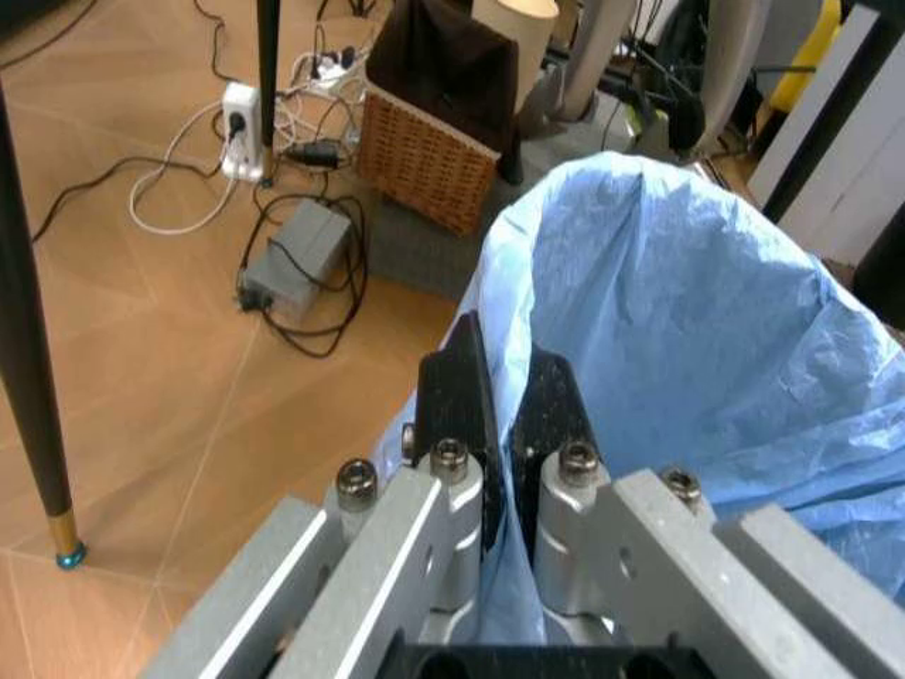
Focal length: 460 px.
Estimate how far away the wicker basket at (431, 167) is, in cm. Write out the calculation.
Physical size ≈ 27.8 cm
Endpoints: (362, 129), (484, 197)
Size in the image = √((484 - 362)² + (197 - 129)²) = 140 px
Depth = focal length × physical size / size in the image = 460 × 27.8 / 140 = 91.3 cm
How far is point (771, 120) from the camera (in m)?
1.811
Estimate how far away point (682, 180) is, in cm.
17.1
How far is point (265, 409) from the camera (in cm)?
82.4
